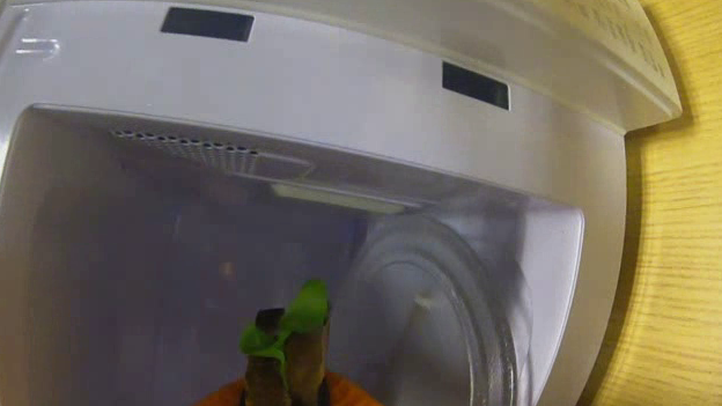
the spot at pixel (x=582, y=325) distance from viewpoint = 0.117 meters
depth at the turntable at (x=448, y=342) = 0.156 meters
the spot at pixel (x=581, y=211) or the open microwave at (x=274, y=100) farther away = The spot at pixel (x=581, y=211)
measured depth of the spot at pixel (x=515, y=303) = 0.133 meters
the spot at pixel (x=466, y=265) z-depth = 0.159 meters
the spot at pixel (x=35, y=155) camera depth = 0.074 meters
